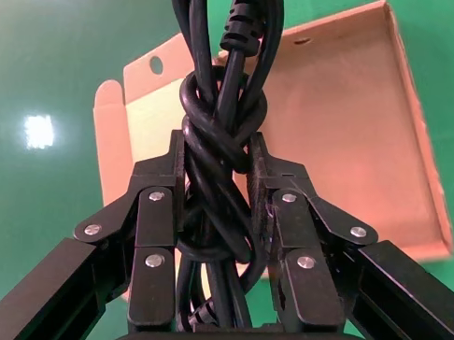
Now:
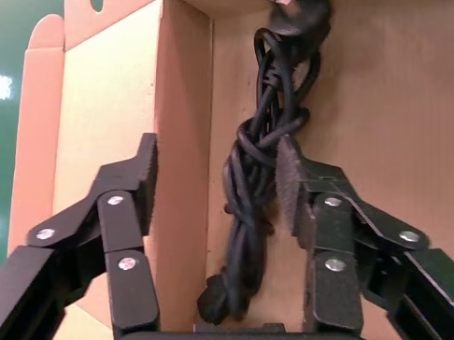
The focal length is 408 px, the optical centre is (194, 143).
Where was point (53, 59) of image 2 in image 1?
[118, 111]
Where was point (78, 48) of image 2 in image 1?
[138, 100]
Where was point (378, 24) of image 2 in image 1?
[339, 66]
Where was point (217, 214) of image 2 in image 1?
hidden
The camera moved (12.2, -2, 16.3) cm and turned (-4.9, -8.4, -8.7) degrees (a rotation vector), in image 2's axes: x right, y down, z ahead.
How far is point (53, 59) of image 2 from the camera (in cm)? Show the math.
Match in image 1: (118, 111)
Lens distortion: small
Without the rotation = (118, 111) rotated by (4.9, 8.4, 8.7) degrees = (186, 70)
Parallax in x = 186 − 53 = 133 px
Pixels from centre = 186 − 194 = -8 px
Depth = (focal length × move right − pixels from centre × move ahead) ÷ parallax = (408 × 12.2 − (-8) × 16.3) ÷ 133 = (4977.6 − (-130.4)) ÷ 133 = 5108 ÷ 133 = 38.4 cm
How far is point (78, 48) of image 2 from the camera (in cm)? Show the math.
Match in image 1: (138, 100)
Lens distortion: small
Without the rotation = (138, 100) rotated by (4.9, 8.4, 8.7) degrees = (207, 61)
Parallax in x = 207 − 78 = 129 px
Pixels from centre = 207 − 194 = 13 px
Depth = (focal length × move right − pixels from centre × move ahead) ÷ parallax = (408 × 12.2 − 13 × 16.3) ÷ 129 = (4977.6 − 211.9) ÷ 129 = 4765.7 ÷ 129 = 36.9 cm
